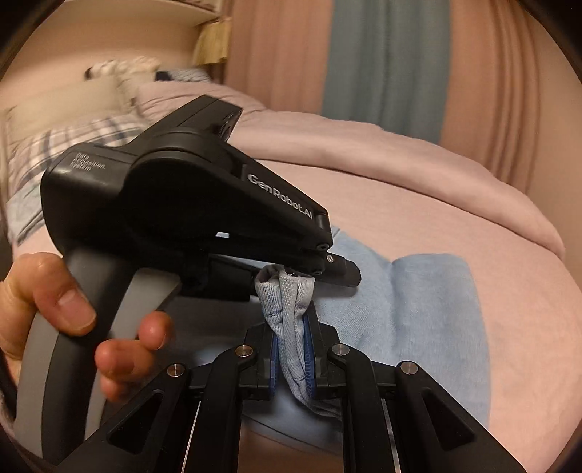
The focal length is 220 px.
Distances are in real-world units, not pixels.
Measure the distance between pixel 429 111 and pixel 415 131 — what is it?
0.17m

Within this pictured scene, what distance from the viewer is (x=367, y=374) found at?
0.07 meters

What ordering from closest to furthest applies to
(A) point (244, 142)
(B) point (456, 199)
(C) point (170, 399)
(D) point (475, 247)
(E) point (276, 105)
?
1. (C) point (170, 399)
2. (D) point (475, 247)
3. (B) point (456, 199)
4. (A) point (244, 142)
5. (E) point (276, 105)

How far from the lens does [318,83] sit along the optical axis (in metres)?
1.06

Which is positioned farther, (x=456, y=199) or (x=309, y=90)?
(x=309, y=90)

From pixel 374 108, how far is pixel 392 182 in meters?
0.85

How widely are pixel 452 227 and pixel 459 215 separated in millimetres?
110

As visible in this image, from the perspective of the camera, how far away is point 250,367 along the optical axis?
0.08 metres

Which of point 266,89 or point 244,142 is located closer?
point 244,142

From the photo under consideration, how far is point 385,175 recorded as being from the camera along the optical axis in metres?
0.52

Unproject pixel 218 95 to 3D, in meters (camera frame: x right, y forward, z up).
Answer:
(-0.357, 0.857, 0.766)

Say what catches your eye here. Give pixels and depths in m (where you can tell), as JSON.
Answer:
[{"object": "pale pillow", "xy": [69, 98]}, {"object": "checked blue-and-white fabric", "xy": [47, 149]}, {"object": "light-blue pants", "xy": [429, 313]}, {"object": "bed", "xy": [418, 204], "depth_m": 0.428}, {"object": "pink duvet", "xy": [364, 153], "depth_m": 0.519}]

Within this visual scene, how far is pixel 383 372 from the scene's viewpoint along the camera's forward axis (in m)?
0.07

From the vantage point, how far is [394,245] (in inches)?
11.24

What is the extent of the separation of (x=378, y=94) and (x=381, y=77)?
118mm

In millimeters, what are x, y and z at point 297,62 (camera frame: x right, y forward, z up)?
(35, 1014, 1164)

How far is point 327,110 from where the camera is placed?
1134 millimetres

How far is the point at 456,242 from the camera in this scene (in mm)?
306
